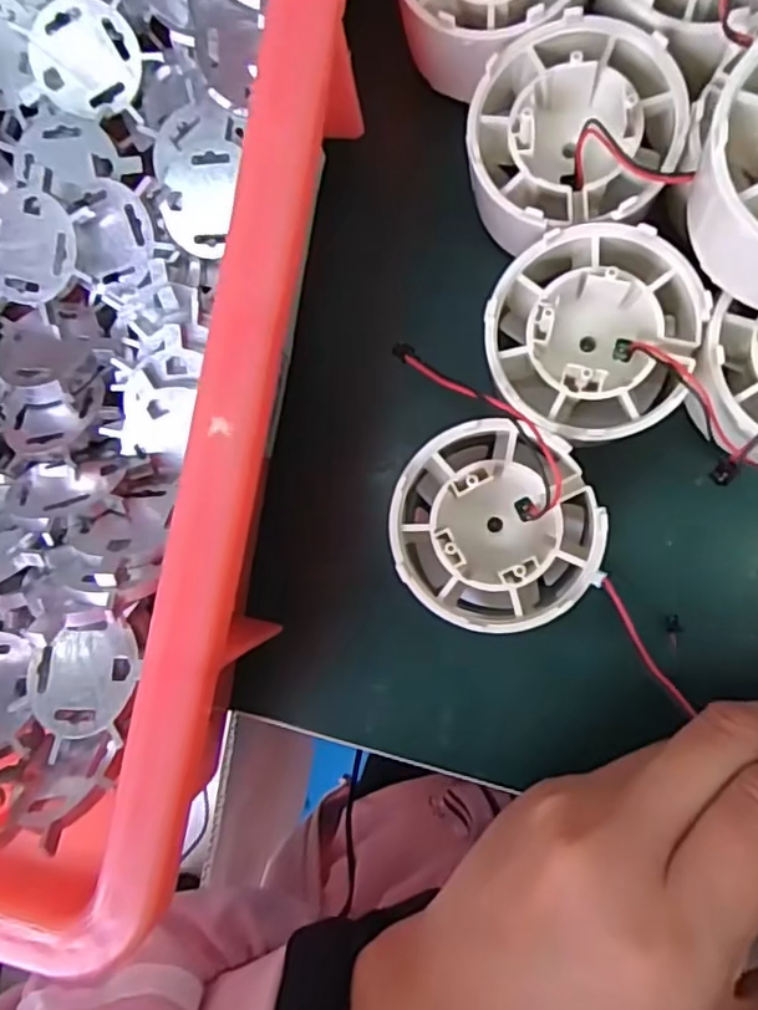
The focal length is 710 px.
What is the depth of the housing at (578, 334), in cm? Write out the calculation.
Endpoints: (484, 316), (710, 316)
True size ≈ 6.0 cm
Size in pixels = 710 - 484 = 226 px
Distance from the camera = focal length · true size / size in pixels = 710 · 6.0 / 226 = 18.8 cm
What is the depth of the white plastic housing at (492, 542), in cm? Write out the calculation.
Endpoints: (387, 525), (608, 525)
True size ≈ 5.9 cm
Size in pixels = 608 - 387 = 221 px
Distance from the camera = focal length · true size / size in pixels = 710 · 5.9 / 221 = 19.0 cm
